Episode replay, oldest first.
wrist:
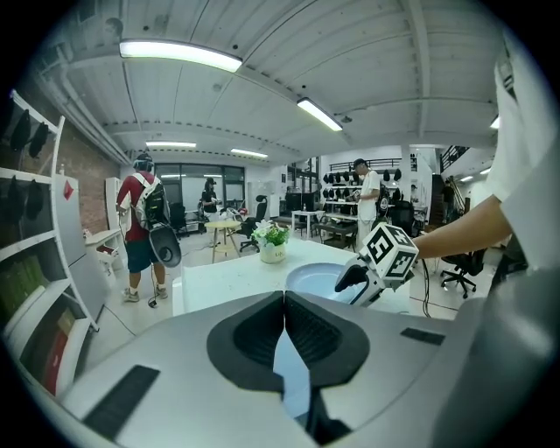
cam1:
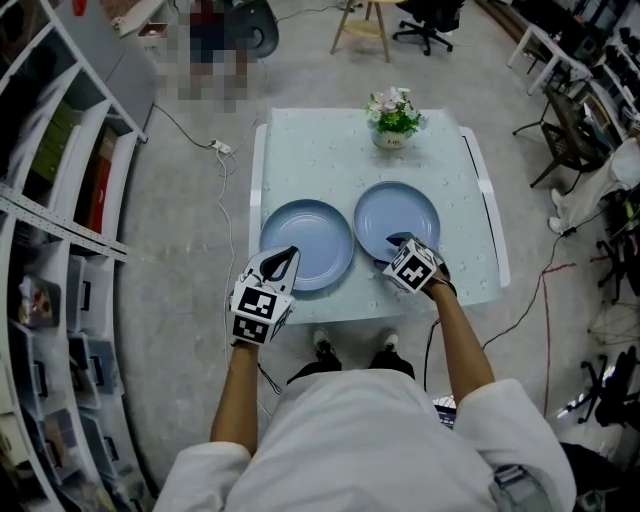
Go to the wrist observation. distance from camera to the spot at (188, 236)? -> Approximately 3.76 m.
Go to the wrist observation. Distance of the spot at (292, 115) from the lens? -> Approximately 2.25 m.
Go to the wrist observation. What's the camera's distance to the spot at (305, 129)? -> Approximately 2.83 m.
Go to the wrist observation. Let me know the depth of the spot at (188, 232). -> Approximately 4.00 m.
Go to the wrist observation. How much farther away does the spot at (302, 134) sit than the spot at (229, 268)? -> Approximately 2.53 m.
